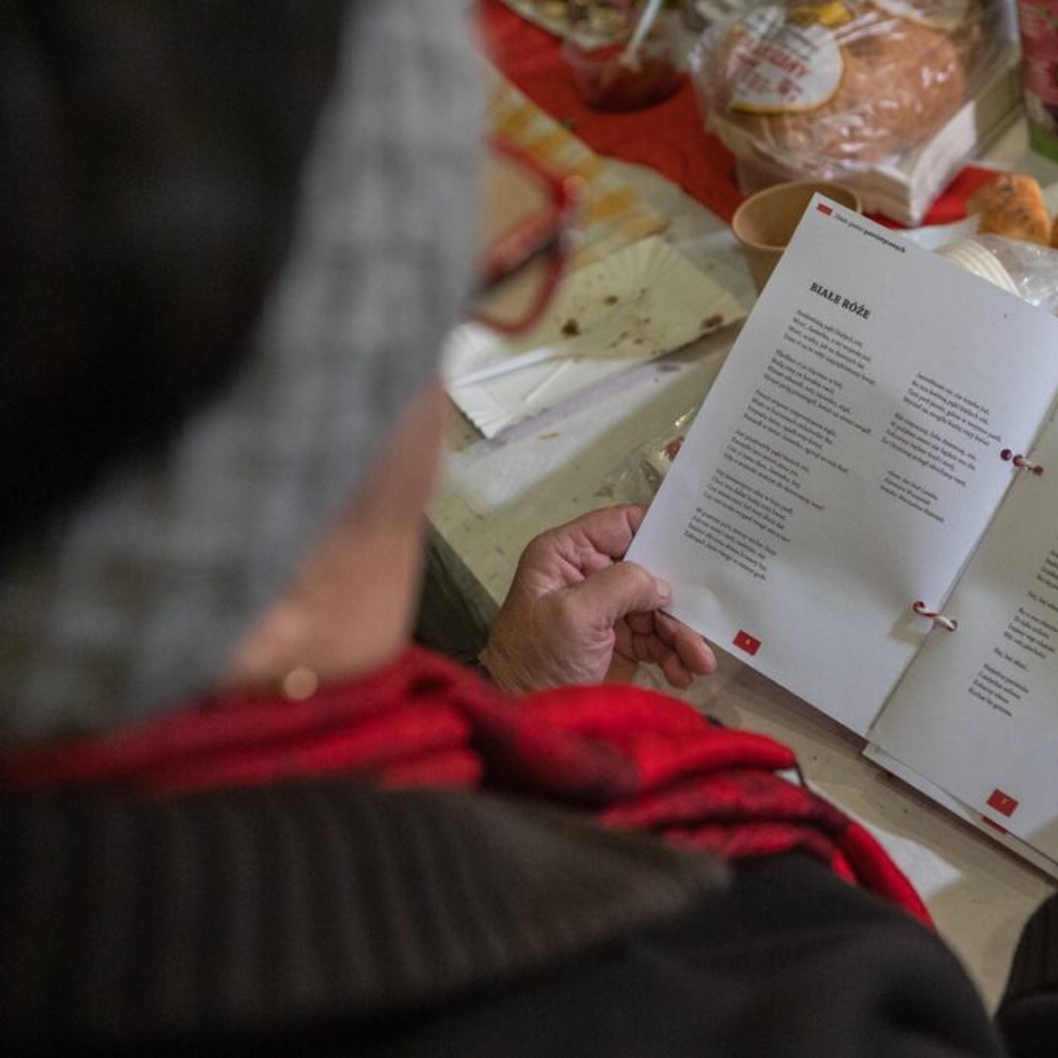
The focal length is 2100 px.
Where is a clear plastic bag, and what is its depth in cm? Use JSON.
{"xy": [1055, 279], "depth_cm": 114.9}
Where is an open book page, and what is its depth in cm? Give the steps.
Position in the image: (852, 460)
Endpoints: (752, 665), (942, 261)
Size in the image = sqrt((942 - 752)**2 + (665 - 261)**2) = 446 px
True size ~ 20.7 cm
Distance = focal length * true size / size in the image = 2100 * 20.7 / 446 = 97.5 cm
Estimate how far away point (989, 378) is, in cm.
94.0
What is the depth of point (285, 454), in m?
0.617
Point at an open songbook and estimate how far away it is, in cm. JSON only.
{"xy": [990, 533], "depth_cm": 93.6}
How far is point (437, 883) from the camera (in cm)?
65.3
